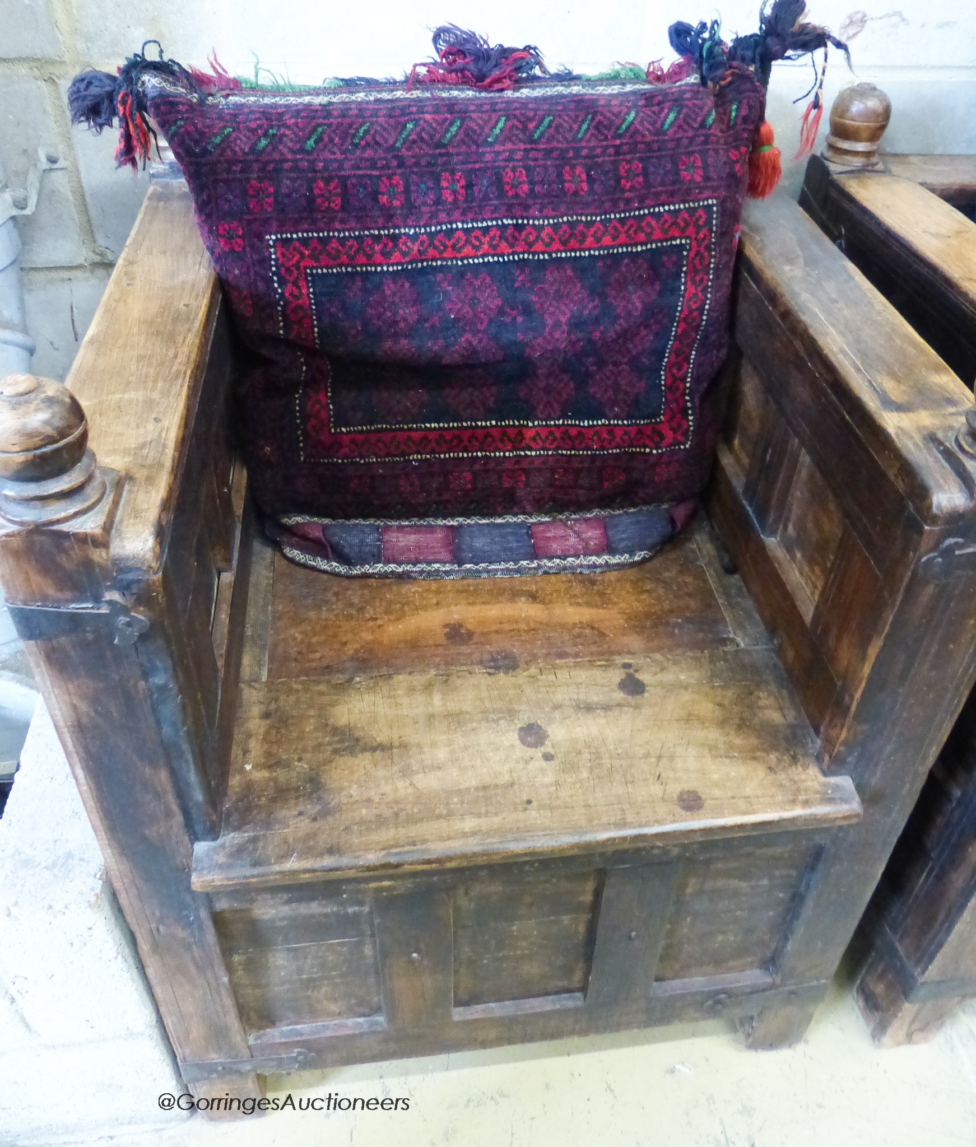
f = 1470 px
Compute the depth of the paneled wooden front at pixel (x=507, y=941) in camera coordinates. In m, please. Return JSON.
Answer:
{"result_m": 1.417}
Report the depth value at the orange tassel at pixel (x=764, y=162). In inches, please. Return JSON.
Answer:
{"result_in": 57.1}
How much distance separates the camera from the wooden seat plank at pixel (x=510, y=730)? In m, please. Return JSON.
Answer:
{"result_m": 1.355}
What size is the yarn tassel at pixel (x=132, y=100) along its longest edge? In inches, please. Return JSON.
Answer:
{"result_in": 6.0}
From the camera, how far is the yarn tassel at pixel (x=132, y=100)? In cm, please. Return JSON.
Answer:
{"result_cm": 137.3}
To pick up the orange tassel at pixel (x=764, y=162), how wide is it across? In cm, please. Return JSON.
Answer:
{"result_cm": 3.2}
